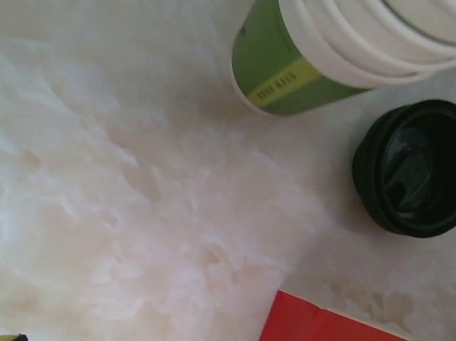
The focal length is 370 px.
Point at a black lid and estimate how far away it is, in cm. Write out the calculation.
Position in the image: (420, 158)
Endpoints: (404, 107), (437, 234)
Apparent size = sqrt((437 - 404)**2 + (234 - 107)**2) = 131 px
Actual size ~ 8.7 cm
Distance from the camera = focal length * actual size / apparent size = 370 * 8.7 / 131 = 24.6 cm
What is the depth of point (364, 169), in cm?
23.9
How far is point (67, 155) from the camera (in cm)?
21.5
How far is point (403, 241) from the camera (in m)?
0.279
